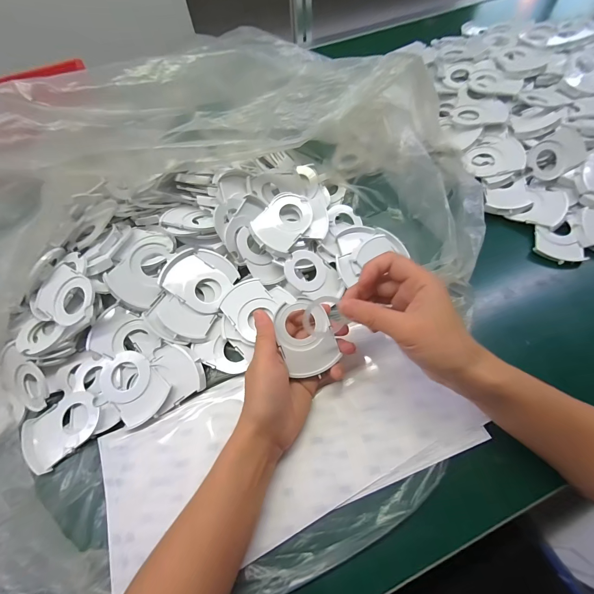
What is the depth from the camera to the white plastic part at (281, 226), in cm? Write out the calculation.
Edge pixels: (261, 243), (306, 198)
Real size parallel to the image plane ≈ 7.9 cm
Apparent size = sqrt((306 - 261)^2 + (243 - 198)^2) = 64 px
Focal length ≈ 300 px
Distance from the camera = focal length * real size / apparent size = 300 * 7.9 / 64 = 37.0 cm
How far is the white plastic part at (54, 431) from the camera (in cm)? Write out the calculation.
Edge pixels: (23, 457), (99, 406)
Real size parallel to the image plane ≈ 9.5 cm
Apparent size = sqrt((99 - 23)^2 + (457 - 406)^2) = 92 px
Distance from the camera = focal length * real size / apparent size = 300 * 9.5 / 92 = 31.0 cm
